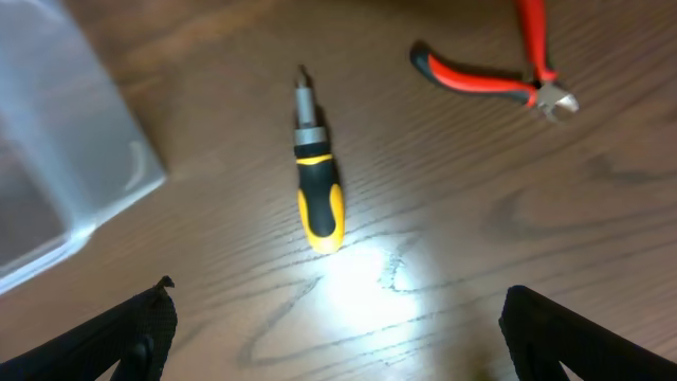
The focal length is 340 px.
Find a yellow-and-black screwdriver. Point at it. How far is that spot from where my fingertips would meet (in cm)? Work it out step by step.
Where the fingertips would meet: at (334, 315), depth ≈ 9.5 cm
Yellow-and-black screwdriver: at (315, 181), depth ≈ 21.7 cm
Ahead = object depth - fingertip depth = 21.7 - 9.5 = 12.2 cm
Right of the fingertips ≈ -1.2 cm
Down from the fingertips ≈ -4.0 cm
Straight-line distance = √(ahead² + right² + down²) = √(12.2² + (-1.2)² + (-4.0)²) = 12.9 cm
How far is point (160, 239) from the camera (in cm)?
26.5
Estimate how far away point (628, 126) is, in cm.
22.4
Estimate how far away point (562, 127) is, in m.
0.227
